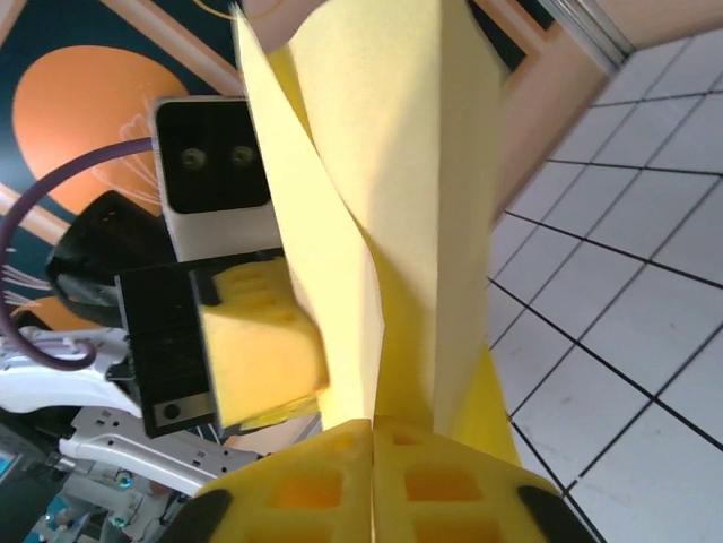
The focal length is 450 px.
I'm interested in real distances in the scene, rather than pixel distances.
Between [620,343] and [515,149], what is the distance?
44.9cm

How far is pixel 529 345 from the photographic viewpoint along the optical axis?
0.483 meters

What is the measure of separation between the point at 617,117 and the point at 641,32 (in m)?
0.170

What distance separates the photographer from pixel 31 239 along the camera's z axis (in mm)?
663

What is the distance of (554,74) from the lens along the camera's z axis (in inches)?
28.52

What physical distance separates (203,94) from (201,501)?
2.280 ft

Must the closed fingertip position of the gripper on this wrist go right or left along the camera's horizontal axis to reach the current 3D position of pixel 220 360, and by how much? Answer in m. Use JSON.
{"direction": "left", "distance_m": 0.039}

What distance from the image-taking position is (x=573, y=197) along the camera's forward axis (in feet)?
1.887

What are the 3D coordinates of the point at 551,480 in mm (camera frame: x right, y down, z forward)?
(158, 169, 368)

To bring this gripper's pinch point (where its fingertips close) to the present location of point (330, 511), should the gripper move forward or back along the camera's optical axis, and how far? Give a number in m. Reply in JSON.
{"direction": "back", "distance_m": 0.034}

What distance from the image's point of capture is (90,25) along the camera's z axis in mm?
606

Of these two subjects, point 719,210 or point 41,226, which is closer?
point 719,210

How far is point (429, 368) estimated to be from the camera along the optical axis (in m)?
0.099

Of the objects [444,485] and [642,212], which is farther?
[642,212]

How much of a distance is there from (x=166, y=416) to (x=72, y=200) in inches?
24.56

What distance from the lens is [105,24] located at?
0.609 meters

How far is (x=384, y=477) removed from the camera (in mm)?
66

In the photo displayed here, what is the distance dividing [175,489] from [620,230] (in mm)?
543

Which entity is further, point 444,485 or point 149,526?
point 149,526

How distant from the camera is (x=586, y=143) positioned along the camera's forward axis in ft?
2.044

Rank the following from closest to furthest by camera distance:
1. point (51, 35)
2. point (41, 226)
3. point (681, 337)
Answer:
point (681, 337)
point (51, 35)
point (41, 226)

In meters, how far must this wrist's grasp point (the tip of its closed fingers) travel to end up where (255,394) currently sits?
0.038

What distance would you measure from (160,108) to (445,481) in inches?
5.80

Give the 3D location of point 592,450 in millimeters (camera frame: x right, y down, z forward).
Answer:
(185, 139, 353)

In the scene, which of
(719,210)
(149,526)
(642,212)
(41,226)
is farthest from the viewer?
(149,526)

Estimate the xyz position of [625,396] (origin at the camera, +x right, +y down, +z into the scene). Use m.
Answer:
(0.213, 0.097, 0.357)

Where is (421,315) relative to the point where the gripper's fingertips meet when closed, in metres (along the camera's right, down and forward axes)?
(0.011, -0.026, 0.003)
